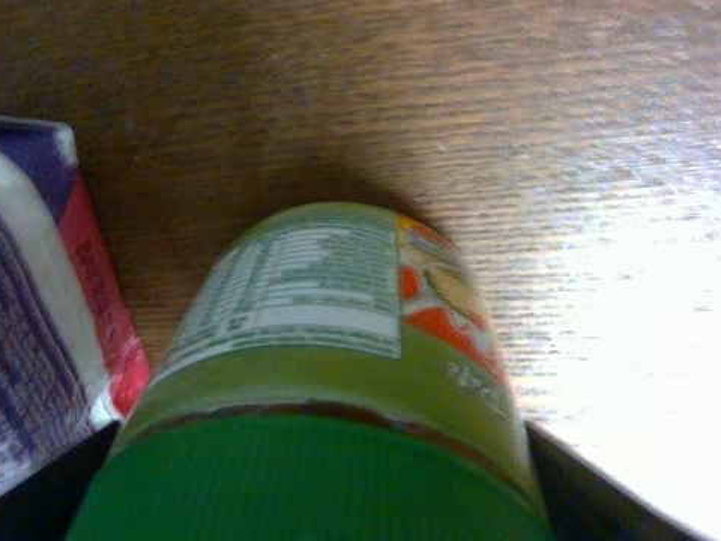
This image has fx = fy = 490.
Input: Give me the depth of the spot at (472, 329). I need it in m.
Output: 0.085 meters
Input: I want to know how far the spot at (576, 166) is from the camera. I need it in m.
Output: 0.102 meters
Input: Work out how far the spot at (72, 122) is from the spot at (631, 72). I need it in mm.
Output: 112 millimeters
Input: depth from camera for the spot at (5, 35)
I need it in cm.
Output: 9.2 centimeters
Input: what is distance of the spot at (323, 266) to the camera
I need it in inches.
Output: 3.3 inches
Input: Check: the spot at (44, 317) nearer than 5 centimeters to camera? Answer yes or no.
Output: no
